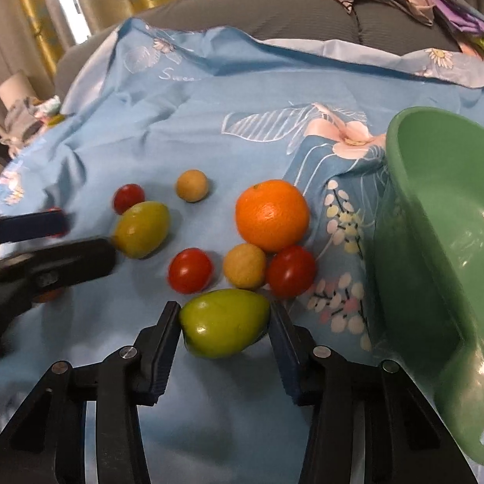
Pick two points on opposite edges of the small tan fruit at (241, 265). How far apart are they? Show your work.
Real size ≈ 2.4 cm
Opposite edges: (223, 263), (266, 269)
Size in pixels = √((266 - 223)² + (269 - 263)²) = 43 px
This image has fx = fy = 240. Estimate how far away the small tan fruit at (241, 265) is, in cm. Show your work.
Depth = focal length × real size / size in pixels = 240 × 2.4 / 43 = 13.4 cm
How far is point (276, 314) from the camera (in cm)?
10.5
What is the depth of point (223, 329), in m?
0.104
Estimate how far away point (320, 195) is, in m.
0.142
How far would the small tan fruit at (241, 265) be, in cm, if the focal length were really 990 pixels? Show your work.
Depth = focal length × real size / size in pixels = 990 × 2.4 / 43 = 55.3 cm
